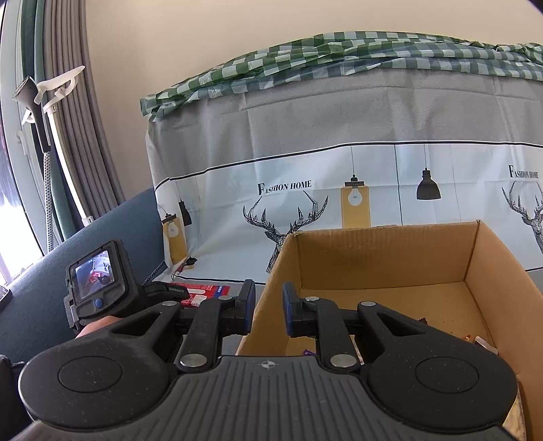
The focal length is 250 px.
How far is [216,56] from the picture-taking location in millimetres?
644

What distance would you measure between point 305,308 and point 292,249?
0.23m

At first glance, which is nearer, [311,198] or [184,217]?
[311,198]

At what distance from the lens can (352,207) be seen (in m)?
0.50

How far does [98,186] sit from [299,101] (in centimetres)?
81.9

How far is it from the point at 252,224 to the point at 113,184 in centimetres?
73.0

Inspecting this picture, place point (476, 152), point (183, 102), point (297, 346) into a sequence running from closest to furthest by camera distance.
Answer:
point (297, 346), point (476, 152), point (183, 102)

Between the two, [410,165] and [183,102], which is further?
[183,102]

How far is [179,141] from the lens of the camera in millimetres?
588

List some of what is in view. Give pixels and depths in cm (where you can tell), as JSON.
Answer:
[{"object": "bright red packet", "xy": [204, 293]}, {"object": "open cardboard box", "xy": [384, 251], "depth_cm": 31.3}]

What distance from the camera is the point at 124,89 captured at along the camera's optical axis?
2.462 feet

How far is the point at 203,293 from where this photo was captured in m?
0.44

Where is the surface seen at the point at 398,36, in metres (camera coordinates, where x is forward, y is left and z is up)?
(0.480, -0.358, 0.527)

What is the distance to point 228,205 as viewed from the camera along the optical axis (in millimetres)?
584

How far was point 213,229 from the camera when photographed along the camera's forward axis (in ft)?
1.95

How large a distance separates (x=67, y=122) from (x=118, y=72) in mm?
276

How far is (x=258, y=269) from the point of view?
1.639 feet

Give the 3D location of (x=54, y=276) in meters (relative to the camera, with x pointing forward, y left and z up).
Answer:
(0.297, 0.347, -0.080)
